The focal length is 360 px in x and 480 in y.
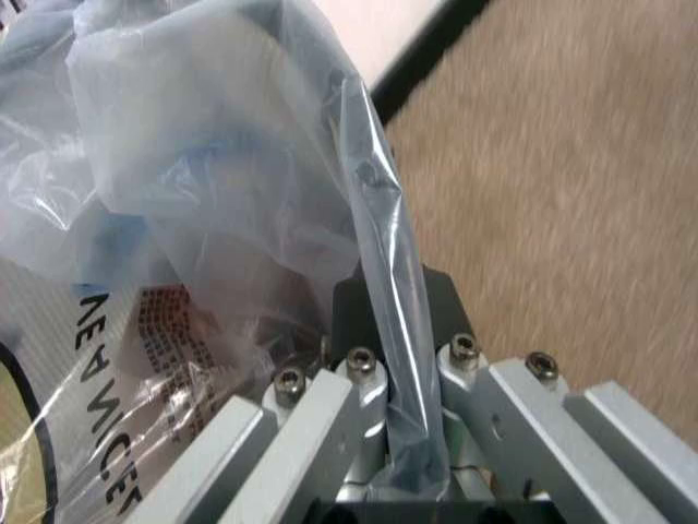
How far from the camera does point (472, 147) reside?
410 millimetres

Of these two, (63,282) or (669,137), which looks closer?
(63,282)

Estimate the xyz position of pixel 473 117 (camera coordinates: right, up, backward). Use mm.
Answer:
(152, 131, -419)

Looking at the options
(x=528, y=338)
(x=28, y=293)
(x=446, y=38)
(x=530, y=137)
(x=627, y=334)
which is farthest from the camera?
(x=446, y=38)

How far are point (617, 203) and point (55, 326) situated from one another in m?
0.42

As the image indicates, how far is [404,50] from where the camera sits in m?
0.44

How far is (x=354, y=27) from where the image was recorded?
397 millimetres

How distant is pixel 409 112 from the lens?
1.535ft

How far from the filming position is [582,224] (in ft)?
1.08

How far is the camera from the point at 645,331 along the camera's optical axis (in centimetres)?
28.4

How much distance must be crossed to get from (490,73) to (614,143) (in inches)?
5.81

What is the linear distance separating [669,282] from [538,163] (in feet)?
0.45

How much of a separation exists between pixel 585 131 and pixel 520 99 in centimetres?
7.3

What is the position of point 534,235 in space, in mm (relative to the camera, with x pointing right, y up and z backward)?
(188, 22, -351)

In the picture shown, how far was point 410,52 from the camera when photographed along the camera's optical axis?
0.44 meters

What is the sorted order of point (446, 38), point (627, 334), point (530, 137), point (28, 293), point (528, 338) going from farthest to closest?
point (446, 38) → point (530, 137) → point (528, 338) → point (627, 334) → point (28, 293)

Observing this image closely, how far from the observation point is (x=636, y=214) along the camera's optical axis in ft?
1.01

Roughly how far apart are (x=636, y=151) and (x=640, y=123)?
0.070 ft

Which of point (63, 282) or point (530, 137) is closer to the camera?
point (63, 282)

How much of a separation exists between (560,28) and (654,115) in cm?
12.4

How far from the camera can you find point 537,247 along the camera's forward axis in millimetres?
347

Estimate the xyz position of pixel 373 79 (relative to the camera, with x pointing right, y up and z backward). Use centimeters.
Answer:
(3.5, 17.3, -44.1)
